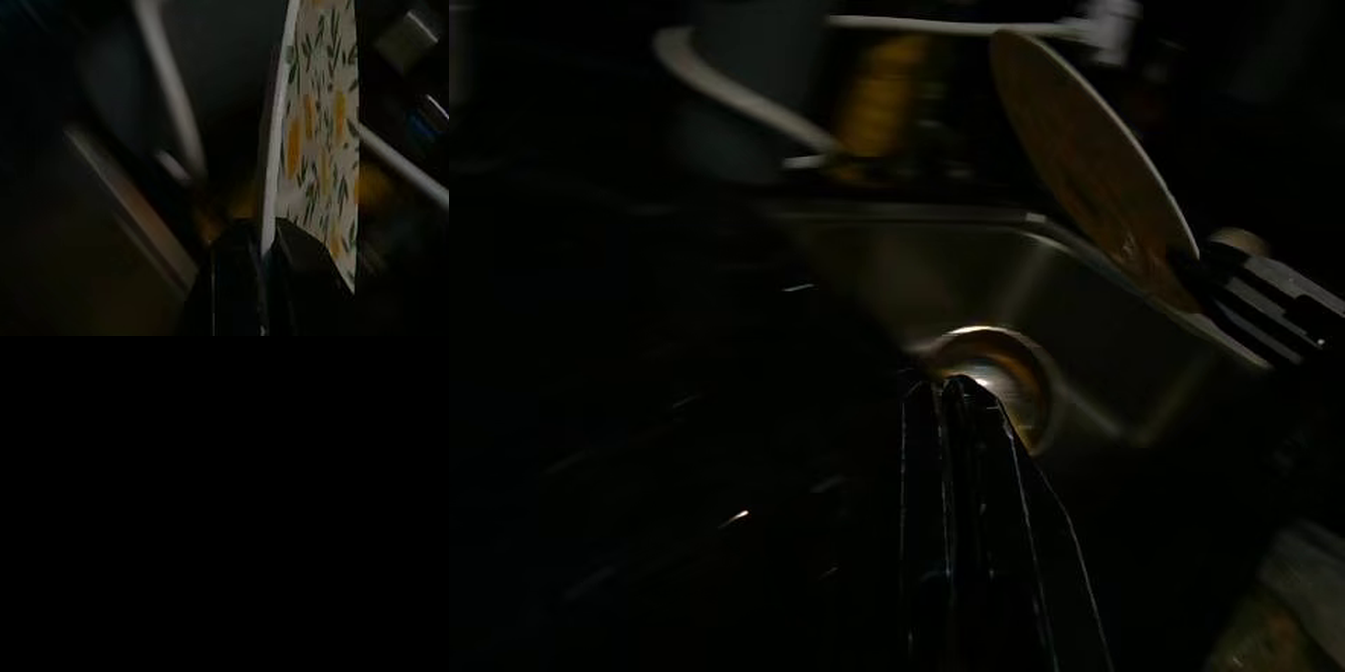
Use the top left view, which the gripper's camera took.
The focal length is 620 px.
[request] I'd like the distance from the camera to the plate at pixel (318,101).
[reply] Its depth is about 19.2 centimeters.
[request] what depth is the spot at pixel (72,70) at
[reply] 45.5 centimeters or so.
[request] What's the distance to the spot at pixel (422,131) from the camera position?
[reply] 46.1 centimeters from the camera.
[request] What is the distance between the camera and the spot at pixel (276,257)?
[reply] It's about 9.5 centimeters away.
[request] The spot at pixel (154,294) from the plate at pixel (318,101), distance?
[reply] I get 31.5 centimeters.
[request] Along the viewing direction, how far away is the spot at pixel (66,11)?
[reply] Its depth is about 50.9 centimeters.
